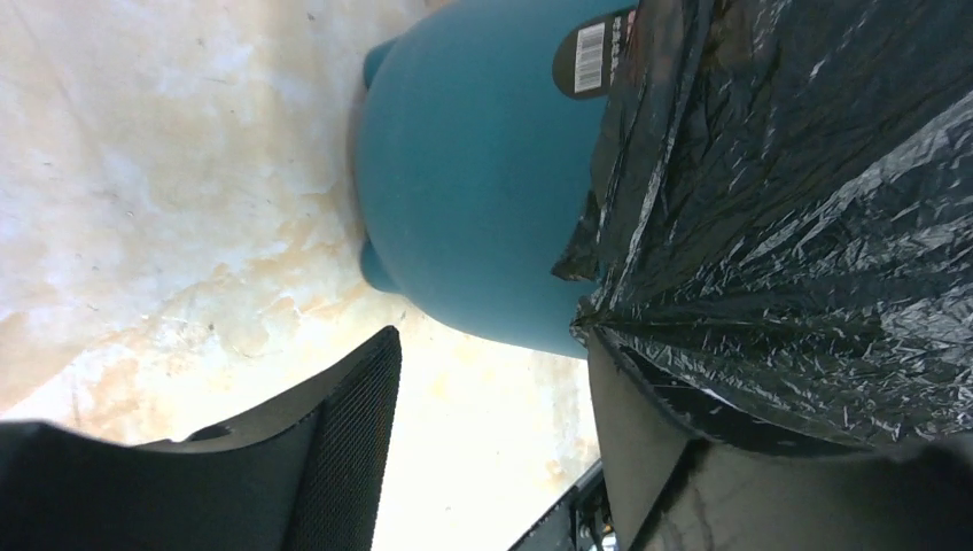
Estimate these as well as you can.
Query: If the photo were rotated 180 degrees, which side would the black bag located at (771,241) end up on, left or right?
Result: left
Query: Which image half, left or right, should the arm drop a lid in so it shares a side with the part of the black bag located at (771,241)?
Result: right
